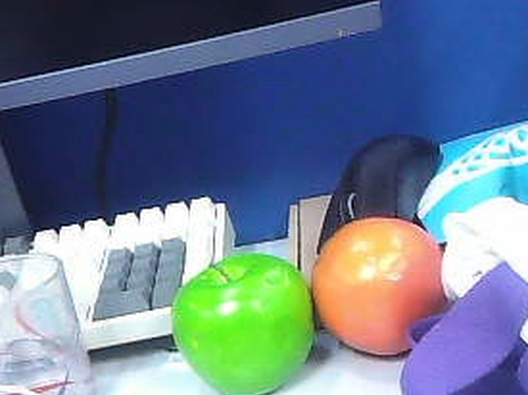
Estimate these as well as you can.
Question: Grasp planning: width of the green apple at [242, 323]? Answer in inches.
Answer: 3.1 in

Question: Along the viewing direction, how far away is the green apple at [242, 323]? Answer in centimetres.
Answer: 46.4 cm

